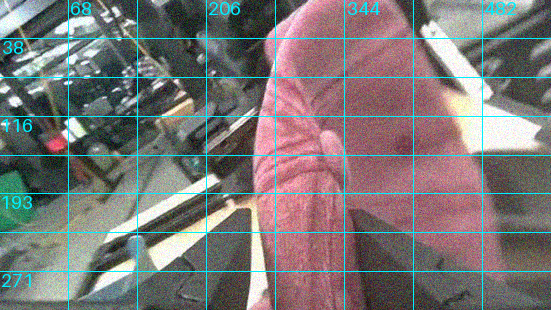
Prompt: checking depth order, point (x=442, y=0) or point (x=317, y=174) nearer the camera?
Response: point (x=317, y=174)

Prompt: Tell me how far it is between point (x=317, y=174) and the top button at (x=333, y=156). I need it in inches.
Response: 0.3 in

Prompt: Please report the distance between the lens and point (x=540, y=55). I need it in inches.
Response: 24.9 in

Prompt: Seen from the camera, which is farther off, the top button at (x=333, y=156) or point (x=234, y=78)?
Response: point (x=234, y=78)

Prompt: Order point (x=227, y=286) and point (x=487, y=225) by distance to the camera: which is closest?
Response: point (x=227, y=286)

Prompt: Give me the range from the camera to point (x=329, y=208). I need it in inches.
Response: 3.6 in

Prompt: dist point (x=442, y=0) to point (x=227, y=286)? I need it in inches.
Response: 162.1 in

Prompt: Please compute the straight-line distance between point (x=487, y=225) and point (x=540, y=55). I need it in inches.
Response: 25.6 in

